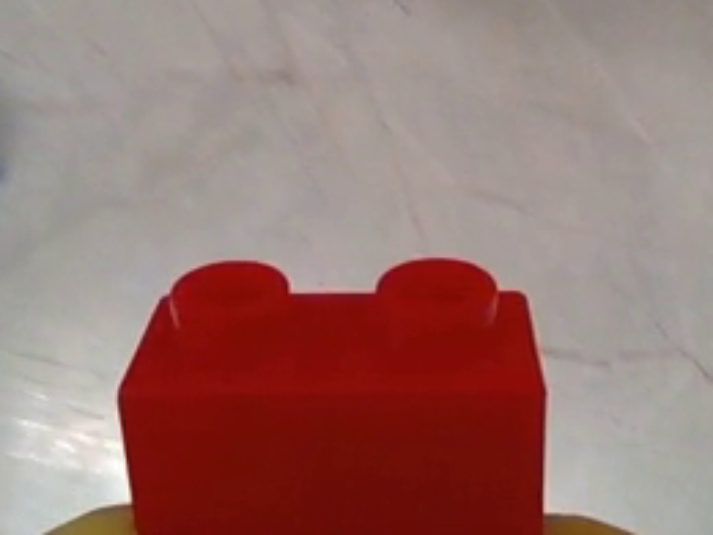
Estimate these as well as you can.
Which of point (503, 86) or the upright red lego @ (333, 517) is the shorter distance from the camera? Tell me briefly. The upright red lego @ (333, 517) is the nearer one.
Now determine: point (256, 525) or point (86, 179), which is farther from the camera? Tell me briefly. Point (86, 179).
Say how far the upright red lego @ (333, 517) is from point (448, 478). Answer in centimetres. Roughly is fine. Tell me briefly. They're about 1 centimetre apart.
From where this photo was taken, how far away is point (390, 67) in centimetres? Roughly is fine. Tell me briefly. 18 centimetres or so.
